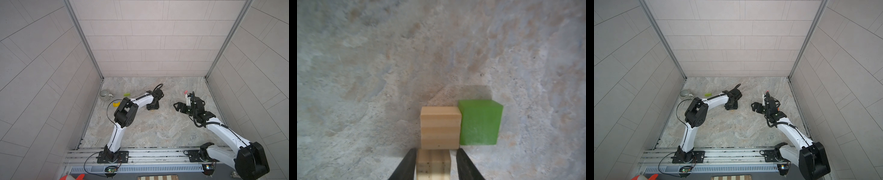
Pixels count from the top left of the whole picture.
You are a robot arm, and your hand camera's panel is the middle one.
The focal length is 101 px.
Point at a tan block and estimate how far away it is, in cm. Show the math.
Location: (432, 165)
Opposite edges: (415, 164), (450, 164)
Size in pixels = 450 - 415 = 35 px
Actual size ≈ 2.8 cm
Depth = focal length · actual size / size in pixels = 101 · 2.8 / 35 = 8.1 cm
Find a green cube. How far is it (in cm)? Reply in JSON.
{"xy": [479, 123], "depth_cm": 7.5}
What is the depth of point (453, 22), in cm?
7.0
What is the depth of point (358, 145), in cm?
9.3
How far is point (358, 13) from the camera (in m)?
0.067
